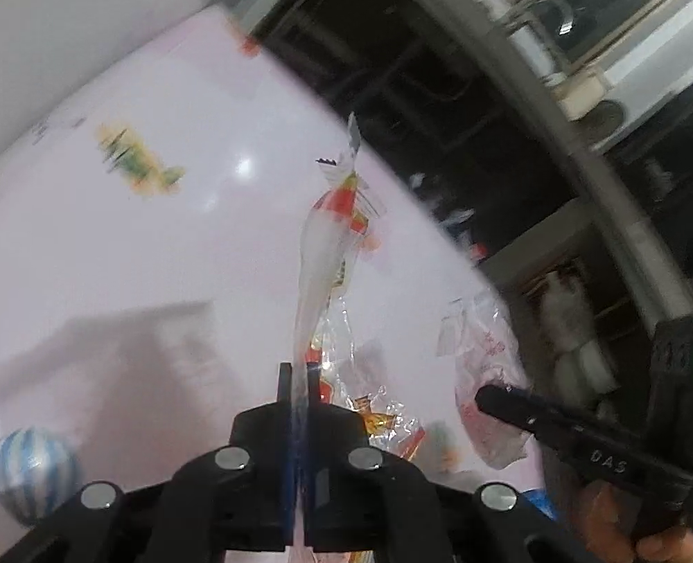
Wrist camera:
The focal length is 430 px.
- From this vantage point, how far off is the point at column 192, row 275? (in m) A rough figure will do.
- It's about 0.24 m away.
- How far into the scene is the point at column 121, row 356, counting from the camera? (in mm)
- About 182 mm from the camera.
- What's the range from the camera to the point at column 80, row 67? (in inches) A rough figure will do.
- Depth: 10 in.
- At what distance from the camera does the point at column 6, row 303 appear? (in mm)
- The depth is 147 mm.
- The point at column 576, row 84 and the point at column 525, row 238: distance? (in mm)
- That's roughly 765 mm.
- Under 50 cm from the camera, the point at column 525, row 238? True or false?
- false
